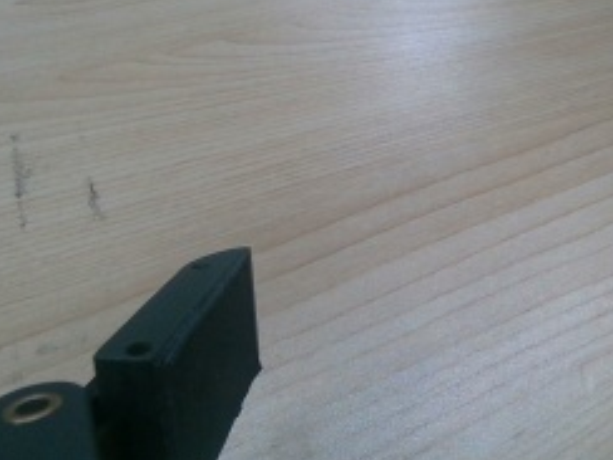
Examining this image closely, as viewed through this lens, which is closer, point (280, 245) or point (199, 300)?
point (199, 300)

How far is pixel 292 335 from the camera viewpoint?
0.155 meters

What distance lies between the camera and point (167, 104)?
0.691 feet

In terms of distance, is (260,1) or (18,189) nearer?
(18,189)

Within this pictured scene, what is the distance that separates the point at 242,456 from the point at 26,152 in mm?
129

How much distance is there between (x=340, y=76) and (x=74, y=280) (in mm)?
120

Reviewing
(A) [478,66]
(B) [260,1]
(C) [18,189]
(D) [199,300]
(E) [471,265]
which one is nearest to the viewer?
(D) [199,300]

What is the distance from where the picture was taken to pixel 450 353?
0.149 metres

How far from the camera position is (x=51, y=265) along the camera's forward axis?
17.3 centimetres

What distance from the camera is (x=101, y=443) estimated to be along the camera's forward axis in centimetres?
7.0

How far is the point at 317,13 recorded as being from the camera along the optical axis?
24.1 centimetres

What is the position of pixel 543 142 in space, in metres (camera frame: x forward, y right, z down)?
(0.194, 0.089, -0.033)

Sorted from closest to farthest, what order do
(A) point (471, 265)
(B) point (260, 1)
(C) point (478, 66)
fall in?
(A) point (471, 265), (C) point (478, 66), (B) point (260, 1)

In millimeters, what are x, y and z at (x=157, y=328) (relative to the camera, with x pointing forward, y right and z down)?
(76, -20, 13)

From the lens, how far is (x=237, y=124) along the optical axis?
0.668 feet

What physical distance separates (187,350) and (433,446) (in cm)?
8.7

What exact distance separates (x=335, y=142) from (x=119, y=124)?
0.252ft

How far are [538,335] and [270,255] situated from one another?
0.277 ft

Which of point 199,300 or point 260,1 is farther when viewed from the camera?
point 260,1

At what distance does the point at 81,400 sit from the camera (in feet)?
0.225

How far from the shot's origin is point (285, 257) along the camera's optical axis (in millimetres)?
171

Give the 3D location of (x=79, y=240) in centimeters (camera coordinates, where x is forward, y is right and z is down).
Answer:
(17.8, -6.9, 0.3)

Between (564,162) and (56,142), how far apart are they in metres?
0.179
